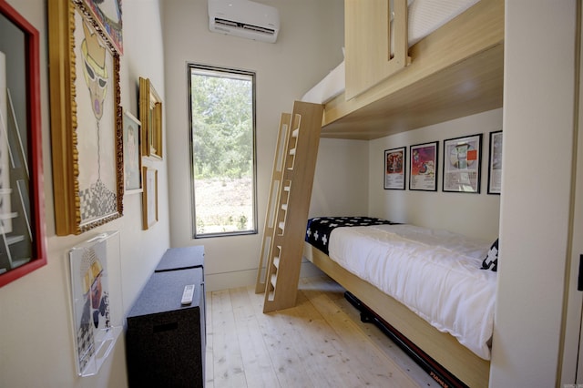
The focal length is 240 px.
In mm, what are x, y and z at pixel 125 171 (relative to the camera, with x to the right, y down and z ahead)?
(-807, -108, 1178)

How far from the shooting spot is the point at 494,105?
1857mm

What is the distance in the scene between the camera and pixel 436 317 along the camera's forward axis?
4.04 ft

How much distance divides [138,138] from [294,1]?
281cm

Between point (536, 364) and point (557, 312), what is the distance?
21 centimetres

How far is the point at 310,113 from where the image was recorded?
7.75ft

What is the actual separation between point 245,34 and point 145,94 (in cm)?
181

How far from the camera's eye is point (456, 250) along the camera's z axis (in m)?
1.59

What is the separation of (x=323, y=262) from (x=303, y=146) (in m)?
1.25

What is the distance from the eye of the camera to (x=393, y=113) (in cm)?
204

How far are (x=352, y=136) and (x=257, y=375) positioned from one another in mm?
2674

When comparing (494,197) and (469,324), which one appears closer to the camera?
(469,324)

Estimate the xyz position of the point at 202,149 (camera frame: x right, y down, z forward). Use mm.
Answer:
(-1025, -510, 2799)

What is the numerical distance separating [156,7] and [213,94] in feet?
2.95

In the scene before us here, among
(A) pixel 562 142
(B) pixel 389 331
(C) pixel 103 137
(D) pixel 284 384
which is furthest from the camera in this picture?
(B) pixel 389 331

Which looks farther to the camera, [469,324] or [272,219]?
[272,219]

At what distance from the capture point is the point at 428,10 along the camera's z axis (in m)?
1.17

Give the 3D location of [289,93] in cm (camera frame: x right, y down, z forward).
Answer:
(-3, -125, 302)

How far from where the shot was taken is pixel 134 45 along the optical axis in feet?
4.67

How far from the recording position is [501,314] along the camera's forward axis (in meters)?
0.90

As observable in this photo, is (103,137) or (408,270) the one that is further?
(408,270)

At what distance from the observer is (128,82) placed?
1319 millimetres

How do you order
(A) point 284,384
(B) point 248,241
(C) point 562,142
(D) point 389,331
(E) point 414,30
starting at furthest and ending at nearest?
1. (B) point 248,241
2. (D) point 389,331
3. (A) point 284,384
4. (E) point 414,30
5. (C) point 562,142
